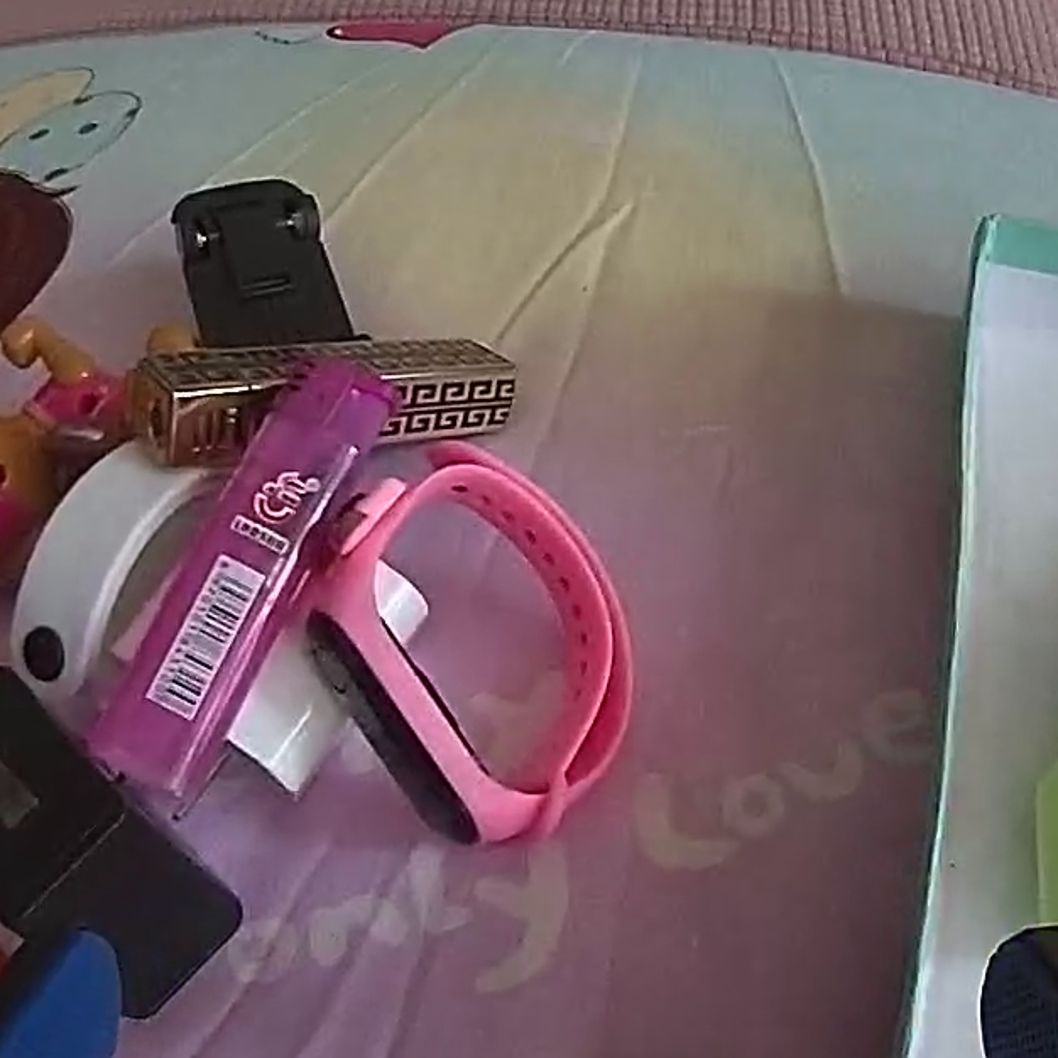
If this photo were mirrored left to right, would the pink watch end up on the right half?
Answer:
Yes.
If this photo were printed and then turned round through a full circle, which side would the pink watch be on, right or left?
Answer:
Left.
